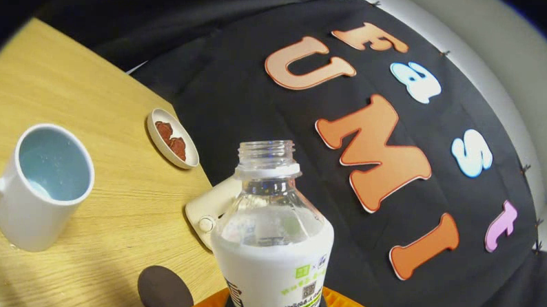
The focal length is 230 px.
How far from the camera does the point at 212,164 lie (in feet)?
2.128

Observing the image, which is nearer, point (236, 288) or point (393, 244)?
point (236, 288)

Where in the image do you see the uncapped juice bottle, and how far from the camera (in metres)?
(273, 263), 0.073 metres

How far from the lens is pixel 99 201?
0.216 m

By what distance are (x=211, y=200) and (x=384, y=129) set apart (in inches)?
20.94

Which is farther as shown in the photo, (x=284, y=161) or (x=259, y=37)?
(x=259, y=37)

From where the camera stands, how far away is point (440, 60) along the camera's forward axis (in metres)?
0.750

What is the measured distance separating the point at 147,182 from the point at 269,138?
38.4 cm

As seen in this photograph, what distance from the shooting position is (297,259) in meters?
0.074

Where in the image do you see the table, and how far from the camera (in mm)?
[107, 214], 216 mm

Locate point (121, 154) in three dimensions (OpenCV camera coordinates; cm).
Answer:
(-25.0, -1.1, 31.5)

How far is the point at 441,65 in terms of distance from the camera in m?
0.735

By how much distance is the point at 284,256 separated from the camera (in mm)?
73

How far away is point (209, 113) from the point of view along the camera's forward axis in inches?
27.61

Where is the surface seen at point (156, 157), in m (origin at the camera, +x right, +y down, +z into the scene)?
(-0.229, -0.001, 0.402)

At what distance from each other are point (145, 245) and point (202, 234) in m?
0.116

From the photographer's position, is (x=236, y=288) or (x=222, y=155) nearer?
(x=236, y=288)

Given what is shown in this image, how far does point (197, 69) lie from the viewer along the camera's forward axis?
2.529ft

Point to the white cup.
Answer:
(41, 187)

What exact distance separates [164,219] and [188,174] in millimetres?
180
